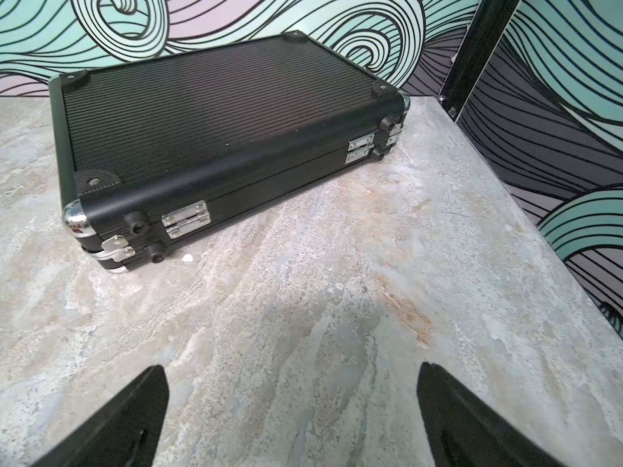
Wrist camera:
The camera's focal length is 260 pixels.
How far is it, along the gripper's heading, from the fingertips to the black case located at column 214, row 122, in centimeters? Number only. 16.8
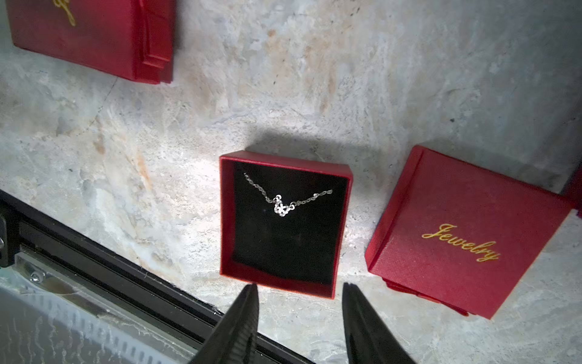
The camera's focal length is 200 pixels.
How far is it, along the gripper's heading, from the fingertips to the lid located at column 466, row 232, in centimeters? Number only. 3.5
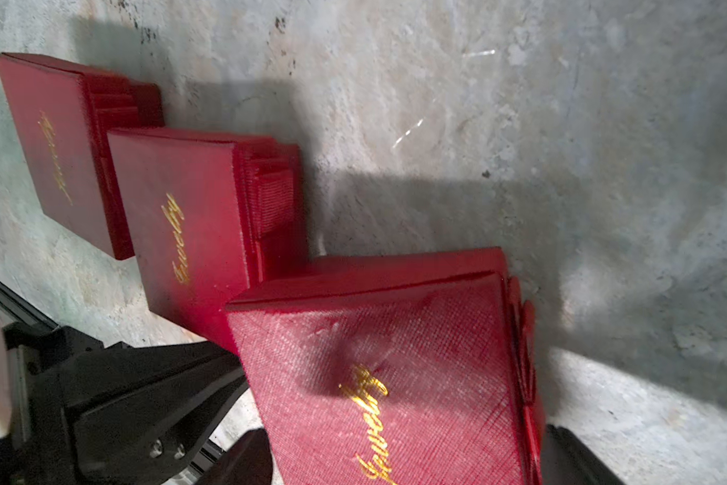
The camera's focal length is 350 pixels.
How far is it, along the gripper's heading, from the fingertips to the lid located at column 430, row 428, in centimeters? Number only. 1.0
